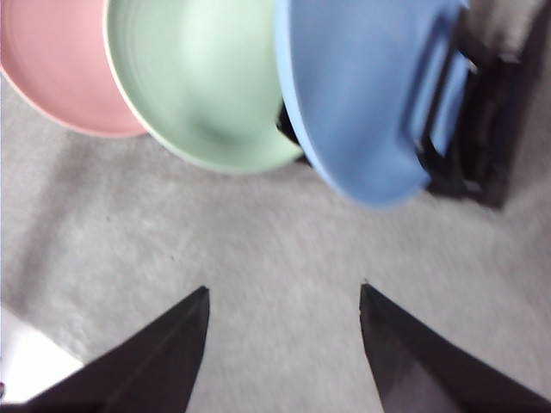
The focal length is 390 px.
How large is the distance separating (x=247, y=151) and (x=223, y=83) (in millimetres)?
63

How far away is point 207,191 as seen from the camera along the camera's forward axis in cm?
40.4

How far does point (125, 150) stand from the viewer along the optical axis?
0.478 metres

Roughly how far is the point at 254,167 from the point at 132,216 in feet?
0.645

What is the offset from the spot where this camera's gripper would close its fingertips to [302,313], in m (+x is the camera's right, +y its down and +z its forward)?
(0.016, 0.063, 0.207)

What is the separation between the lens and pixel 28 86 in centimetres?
39.7

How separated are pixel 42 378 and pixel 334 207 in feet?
1.264

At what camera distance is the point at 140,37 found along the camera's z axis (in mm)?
298

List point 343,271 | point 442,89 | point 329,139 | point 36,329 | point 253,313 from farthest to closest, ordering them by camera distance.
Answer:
1. point 36,329
2. point 253,313
3. point 343,271
4. point 442,89
5. point 329,139

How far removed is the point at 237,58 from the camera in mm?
340

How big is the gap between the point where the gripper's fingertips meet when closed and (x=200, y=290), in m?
0.027

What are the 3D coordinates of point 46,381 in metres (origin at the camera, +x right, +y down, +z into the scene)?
(-0.265, 0.199, 0.437)

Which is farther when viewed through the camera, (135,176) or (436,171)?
(135,176)

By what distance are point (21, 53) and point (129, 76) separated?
0.197 m

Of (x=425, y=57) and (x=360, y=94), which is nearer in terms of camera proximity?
(x=360, y=94)

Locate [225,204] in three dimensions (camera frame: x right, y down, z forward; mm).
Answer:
(-58, -1, 390)

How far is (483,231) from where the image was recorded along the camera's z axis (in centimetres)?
29.0

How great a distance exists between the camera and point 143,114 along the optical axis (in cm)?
29.0

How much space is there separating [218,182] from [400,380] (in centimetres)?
33.3

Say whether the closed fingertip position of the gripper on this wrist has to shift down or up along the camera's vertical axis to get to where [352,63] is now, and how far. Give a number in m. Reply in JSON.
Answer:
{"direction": "up", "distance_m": 0.115}

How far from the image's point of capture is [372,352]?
106 mm

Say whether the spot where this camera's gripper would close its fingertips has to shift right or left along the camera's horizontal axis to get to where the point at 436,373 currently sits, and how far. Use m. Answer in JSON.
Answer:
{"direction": "right", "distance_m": 0.028}

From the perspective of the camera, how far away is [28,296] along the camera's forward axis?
0.486m

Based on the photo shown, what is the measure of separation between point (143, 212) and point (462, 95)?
1.110 feet

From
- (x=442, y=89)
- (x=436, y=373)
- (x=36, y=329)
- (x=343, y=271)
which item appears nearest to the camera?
(x=436, y=373)

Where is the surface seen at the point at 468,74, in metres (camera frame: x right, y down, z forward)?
(0.144, -0.101, 0.302)

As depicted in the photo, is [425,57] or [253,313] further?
[253,313]
